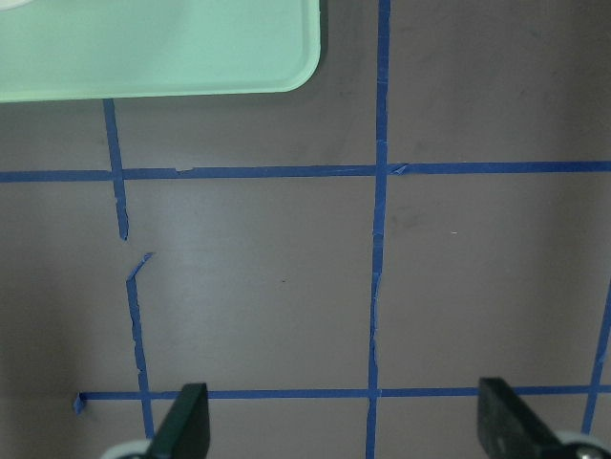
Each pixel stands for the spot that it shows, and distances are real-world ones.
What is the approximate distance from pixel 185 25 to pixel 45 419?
0.437 m

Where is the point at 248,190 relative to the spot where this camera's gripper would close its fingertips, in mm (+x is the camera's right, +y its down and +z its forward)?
(-67, -95, 254)

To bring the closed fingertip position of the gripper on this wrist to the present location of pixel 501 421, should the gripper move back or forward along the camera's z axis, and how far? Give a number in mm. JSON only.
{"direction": "back", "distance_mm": 33}

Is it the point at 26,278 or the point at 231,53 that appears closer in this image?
the point at 231,53

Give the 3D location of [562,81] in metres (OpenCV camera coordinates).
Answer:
(0.225, -0.131, 0.389)

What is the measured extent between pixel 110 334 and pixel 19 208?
5.89 inches

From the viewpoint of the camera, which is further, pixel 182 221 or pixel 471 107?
pixel 182 221

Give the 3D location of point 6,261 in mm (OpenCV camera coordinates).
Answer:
(-295, 30, 432)

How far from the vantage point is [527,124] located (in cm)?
39.9

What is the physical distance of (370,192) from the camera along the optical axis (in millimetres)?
416

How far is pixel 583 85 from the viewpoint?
390 mm

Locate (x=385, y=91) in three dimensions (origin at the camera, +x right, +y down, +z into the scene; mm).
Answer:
(69, -123, 390)

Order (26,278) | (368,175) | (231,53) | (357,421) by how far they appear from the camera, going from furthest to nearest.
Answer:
(357,421), (26,278), (368,175), (231,53)

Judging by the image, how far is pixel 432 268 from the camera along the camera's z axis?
1.436 feet

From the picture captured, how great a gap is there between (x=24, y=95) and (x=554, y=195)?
48.7 centimetres

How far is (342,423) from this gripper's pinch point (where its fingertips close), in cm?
36.3

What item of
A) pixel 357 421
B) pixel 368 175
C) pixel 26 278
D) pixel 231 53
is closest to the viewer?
pixel 231 53

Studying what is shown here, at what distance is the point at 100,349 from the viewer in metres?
0.461

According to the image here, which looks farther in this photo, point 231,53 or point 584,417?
point 584,417

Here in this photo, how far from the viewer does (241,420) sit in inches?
19.15

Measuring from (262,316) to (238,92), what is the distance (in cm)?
21.9

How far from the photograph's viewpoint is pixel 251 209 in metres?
0.420

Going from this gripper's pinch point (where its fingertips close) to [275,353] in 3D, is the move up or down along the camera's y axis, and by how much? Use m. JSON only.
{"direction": "down", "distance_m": 0.070}

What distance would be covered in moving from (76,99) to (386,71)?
273mm

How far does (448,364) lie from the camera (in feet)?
1.536

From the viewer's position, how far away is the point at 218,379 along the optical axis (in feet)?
1.547

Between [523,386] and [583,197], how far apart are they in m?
0.210
